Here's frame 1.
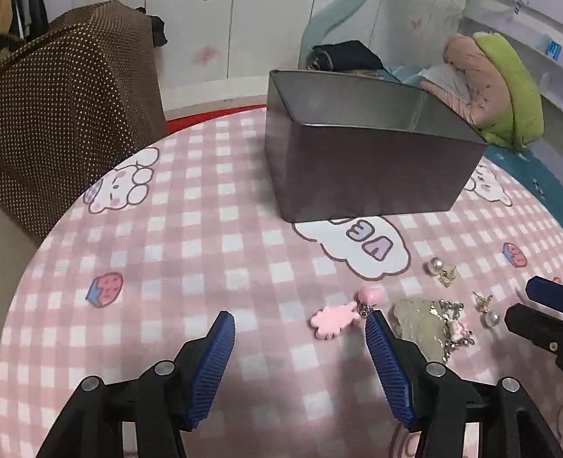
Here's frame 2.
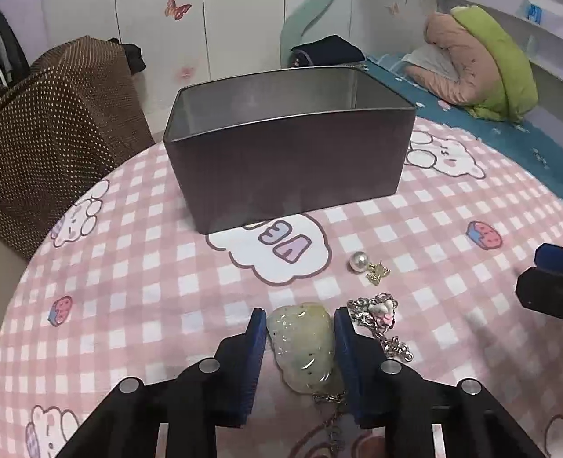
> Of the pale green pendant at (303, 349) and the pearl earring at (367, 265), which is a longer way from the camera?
the pearl earring
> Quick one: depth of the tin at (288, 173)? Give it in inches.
6.0 inches
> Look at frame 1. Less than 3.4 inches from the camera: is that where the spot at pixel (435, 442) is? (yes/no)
yes
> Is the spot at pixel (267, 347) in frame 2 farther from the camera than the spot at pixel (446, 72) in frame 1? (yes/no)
no
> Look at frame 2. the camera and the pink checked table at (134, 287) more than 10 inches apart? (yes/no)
no
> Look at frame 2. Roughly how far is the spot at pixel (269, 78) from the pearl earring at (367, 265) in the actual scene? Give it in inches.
6.2 inches
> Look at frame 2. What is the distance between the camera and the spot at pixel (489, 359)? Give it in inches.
4.0 inches
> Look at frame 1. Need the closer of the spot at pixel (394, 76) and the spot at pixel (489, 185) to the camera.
the spot at pixel (489, 185)
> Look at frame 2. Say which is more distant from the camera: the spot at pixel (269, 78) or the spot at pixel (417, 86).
the spot at pixel (417, 86)
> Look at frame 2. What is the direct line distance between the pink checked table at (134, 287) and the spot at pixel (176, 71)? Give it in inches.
52.3 inches
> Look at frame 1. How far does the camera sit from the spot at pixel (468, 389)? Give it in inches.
2.2 inches
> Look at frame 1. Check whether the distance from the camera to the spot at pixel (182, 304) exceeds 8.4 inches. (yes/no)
no
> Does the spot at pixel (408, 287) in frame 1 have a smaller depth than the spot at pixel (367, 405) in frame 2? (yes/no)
no
